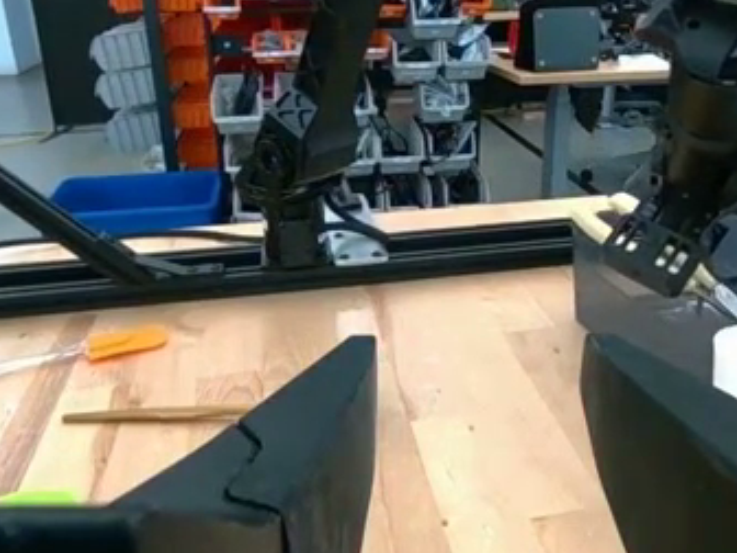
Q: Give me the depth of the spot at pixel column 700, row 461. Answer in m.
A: 0.070
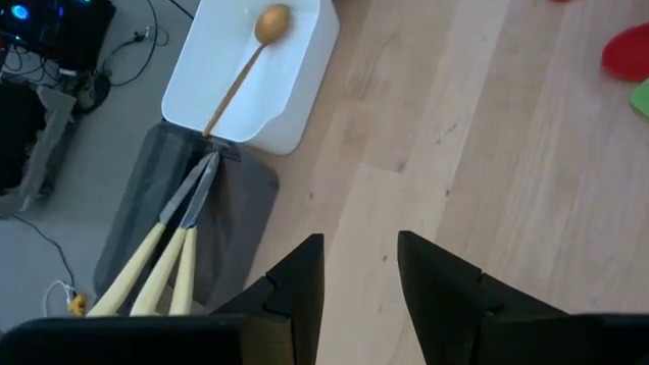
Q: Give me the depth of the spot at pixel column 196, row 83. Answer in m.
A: 0.377
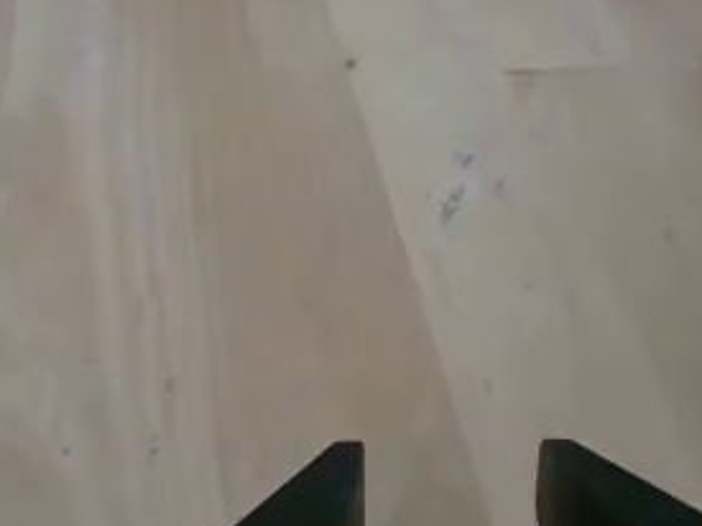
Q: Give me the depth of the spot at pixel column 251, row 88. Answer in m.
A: 0.234
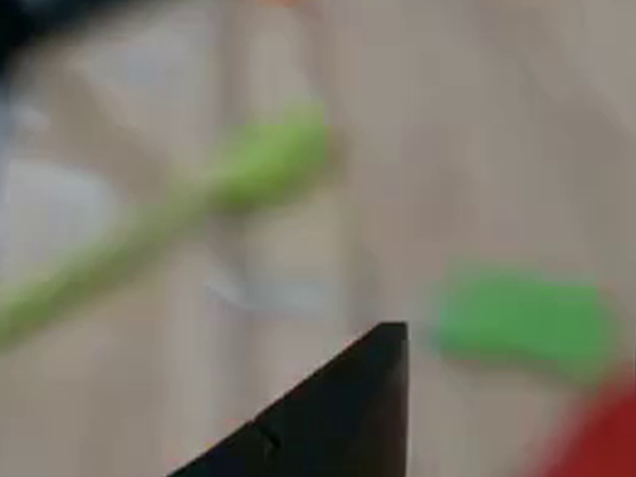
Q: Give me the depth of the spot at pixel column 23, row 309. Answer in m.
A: 0.409
